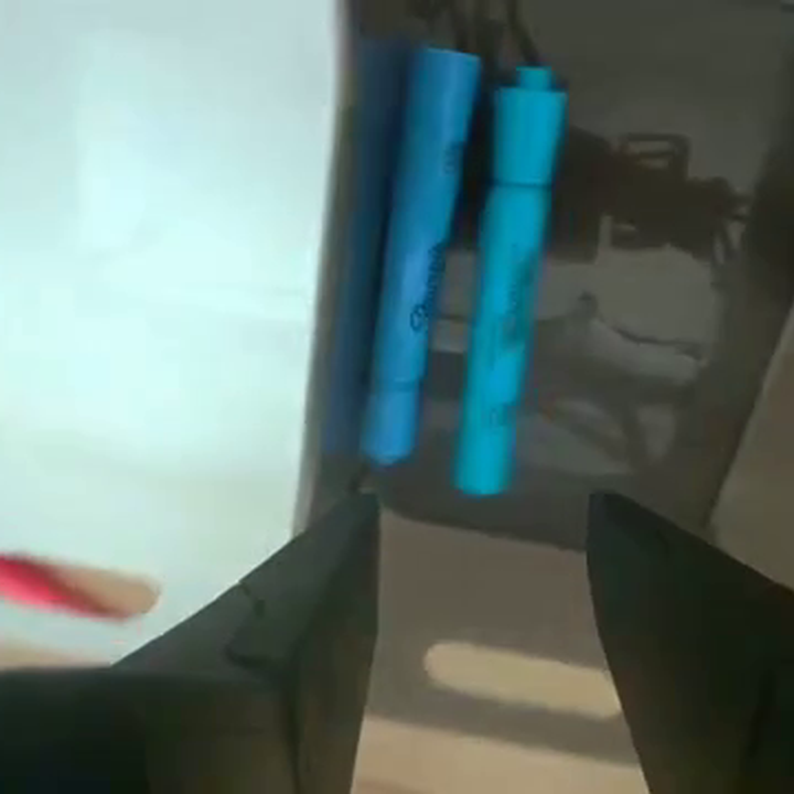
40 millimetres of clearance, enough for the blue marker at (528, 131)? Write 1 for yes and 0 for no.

1

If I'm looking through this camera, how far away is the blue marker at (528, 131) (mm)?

185 millimetres

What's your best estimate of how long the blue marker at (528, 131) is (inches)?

4.8 inches

